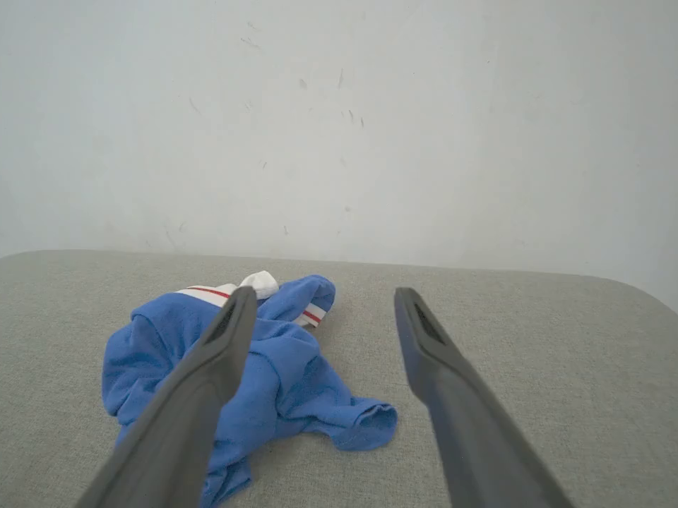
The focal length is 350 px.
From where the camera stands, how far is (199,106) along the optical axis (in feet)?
1.981

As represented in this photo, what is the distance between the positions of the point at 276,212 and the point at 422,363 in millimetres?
619

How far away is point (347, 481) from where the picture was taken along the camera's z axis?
22.7cm

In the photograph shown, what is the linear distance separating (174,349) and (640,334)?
0.462m

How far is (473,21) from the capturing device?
0.496 metres

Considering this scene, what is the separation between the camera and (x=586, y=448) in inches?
9.67

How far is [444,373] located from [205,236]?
2.358 ft

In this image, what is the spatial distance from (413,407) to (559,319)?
22.1cm

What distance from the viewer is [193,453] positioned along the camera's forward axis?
2.56 inches

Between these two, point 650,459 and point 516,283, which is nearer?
point 650,459

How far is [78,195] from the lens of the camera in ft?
2.382

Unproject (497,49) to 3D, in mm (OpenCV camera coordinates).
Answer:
(232, -301, 507)

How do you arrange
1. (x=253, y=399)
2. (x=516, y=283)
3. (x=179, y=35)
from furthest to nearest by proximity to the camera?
(x=179, y=35)
(x=516, y=283)
(x=253, y=399)

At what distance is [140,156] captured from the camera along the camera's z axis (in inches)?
26.08

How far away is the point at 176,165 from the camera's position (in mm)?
661

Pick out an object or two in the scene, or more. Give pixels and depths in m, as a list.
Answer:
- garment (295, 381): 0.244 m

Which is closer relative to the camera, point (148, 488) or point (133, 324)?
point (148, 488)

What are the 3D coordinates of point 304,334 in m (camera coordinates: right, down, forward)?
(-0.027, 0.062, 0.270)
